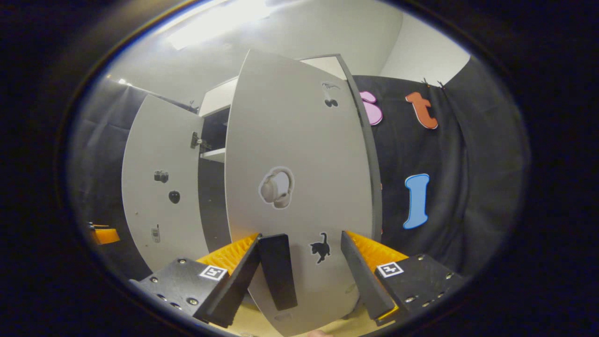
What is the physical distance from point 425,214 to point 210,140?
1.047 metres

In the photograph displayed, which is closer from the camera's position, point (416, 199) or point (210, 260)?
point (210, 260)

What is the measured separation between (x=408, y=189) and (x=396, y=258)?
0.693 metres

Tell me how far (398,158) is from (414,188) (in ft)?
0.646

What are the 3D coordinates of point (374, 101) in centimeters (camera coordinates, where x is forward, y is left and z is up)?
(63.7, -38.6, 41.4)

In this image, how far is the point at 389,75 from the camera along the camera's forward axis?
1.137m

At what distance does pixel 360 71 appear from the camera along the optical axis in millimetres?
1320

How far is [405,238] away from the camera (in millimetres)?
583

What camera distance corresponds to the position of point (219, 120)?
1.506ft

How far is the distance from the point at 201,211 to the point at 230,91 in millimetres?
442

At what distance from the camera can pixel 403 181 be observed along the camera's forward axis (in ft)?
1.976

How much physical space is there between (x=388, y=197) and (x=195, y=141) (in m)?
0.823

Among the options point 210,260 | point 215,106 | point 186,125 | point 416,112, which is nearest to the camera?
point 210,260

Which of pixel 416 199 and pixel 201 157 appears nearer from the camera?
pixel 201 157

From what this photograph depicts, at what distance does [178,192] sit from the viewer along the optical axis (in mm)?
303

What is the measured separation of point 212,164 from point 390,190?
0.763 meters

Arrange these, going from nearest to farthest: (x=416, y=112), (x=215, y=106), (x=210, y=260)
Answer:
1. (x=210, y=260)
2. (x=215, y=106)
3. (x=416, y=112)

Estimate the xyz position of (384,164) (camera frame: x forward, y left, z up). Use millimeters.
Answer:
(629, -400, 42)

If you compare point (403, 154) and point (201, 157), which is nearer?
point (201, 157)

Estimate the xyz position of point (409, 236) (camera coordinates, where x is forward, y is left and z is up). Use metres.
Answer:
(0.578, -0.582, -0.389)

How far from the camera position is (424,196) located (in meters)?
0.566

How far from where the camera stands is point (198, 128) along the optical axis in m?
0.384

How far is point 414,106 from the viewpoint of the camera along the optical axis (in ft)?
1.888
